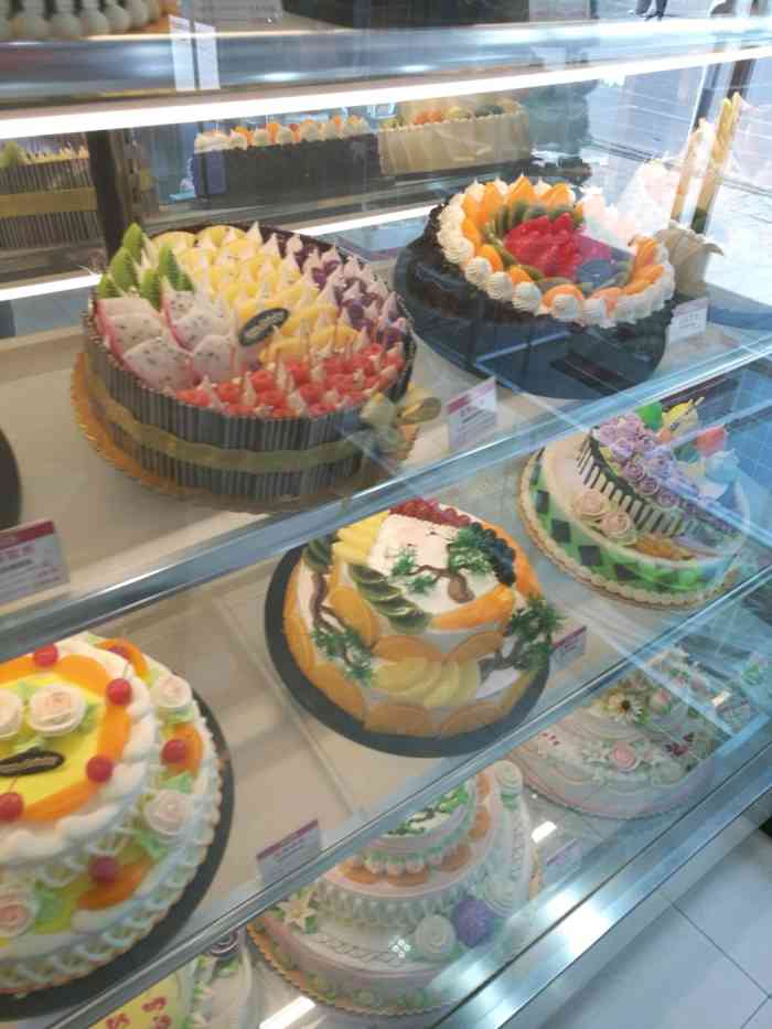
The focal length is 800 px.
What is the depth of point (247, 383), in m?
0.76
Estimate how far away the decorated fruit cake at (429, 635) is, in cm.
97.1
